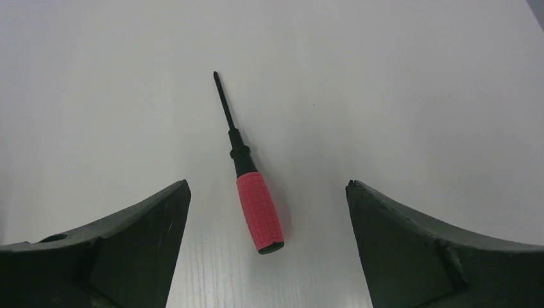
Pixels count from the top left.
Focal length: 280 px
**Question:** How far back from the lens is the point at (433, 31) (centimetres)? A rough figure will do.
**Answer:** 23 cm

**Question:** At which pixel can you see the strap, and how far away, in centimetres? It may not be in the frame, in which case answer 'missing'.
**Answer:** missing

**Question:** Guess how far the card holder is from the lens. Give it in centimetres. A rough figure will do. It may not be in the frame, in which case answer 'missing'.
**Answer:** missing

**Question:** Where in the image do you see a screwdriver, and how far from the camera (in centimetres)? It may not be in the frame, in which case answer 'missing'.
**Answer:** (253, 192), 19 cm

